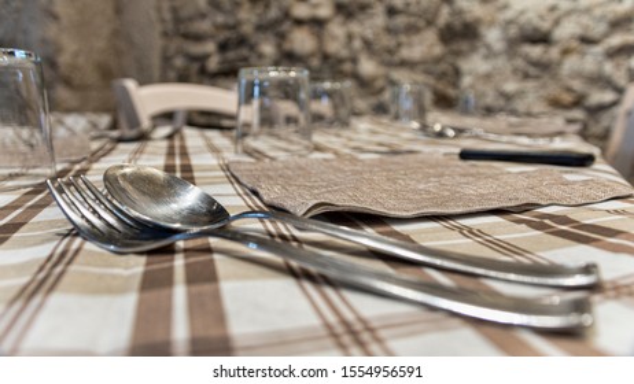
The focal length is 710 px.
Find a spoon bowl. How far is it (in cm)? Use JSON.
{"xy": [163, 199], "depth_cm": 31.6}
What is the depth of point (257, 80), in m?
0.542
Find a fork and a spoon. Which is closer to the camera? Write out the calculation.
Fork: pixel (351, 274), depth ≈ 23.6 cm
Spoon: pixel (210, 214), depth ≈ 31.0 cm
Compare the depths: 23.6 < 31.0
Closer: fork
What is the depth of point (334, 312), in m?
0.228
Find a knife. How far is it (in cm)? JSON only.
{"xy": [530, 157], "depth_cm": 46.1}
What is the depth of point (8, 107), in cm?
43.2
